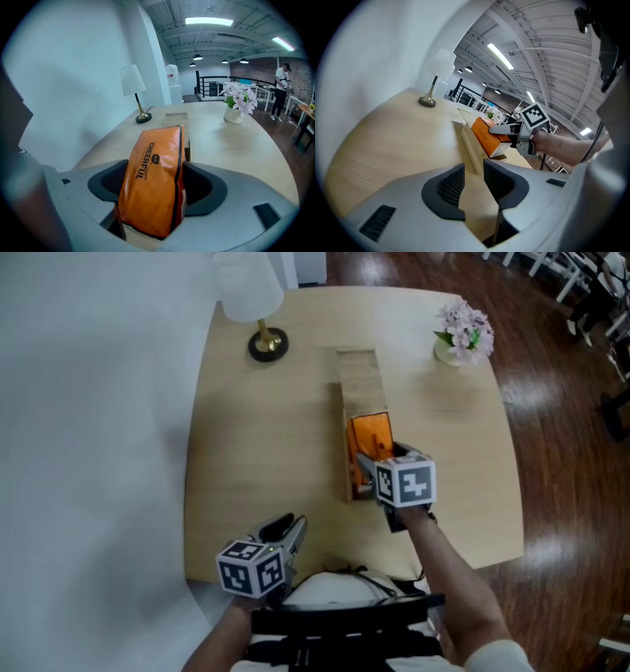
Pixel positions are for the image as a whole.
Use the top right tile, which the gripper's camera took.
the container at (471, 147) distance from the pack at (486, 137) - 0.08 m
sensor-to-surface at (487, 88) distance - 5.42 m
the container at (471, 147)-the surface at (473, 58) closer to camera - the container at (471, 147)
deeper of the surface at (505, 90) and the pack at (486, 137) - the surface at (505, 90)
